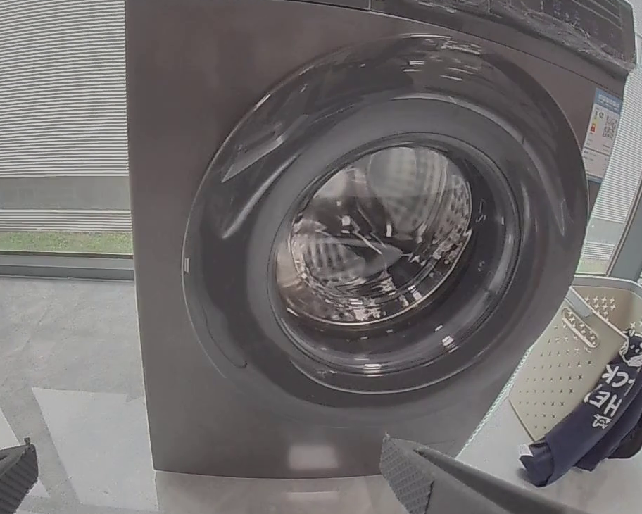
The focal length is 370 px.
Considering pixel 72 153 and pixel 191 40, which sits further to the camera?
pixel 72 153

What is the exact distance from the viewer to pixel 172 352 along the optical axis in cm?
42.4

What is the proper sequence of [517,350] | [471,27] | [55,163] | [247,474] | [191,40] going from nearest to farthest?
[191,40] < [471,27] < [517,350] < [247,474] < [55,163]

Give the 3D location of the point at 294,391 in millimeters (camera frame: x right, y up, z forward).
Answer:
(-29, -177, 473)

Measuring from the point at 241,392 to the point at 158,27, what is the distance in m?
0.446

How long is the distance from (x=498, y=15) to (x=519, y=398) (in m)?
0.887

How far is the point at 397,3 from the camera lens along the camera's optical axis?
0.301 metres

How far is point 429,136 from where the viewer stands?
36.7 centimetres

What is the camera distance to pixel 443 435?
2.116ft

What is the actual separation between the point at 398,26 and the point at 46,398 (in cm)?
89.2

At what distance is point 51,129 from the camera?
864 millimetres

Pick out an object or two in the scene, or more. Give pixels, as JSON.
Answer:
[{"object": "washing machine", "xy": [372, 219]}]

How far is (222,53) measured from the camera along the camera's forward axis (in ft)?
0.949

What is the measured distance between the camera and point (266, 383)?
1.476 feet

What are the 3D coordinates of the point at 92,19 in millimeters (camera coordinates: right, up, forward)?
(-579, 679, 769)

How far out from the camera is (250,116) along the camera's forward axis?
29.2cm

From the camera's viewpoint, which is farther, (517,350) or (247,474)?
(247,474)

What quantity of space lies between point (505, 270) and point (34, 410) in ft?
2.897
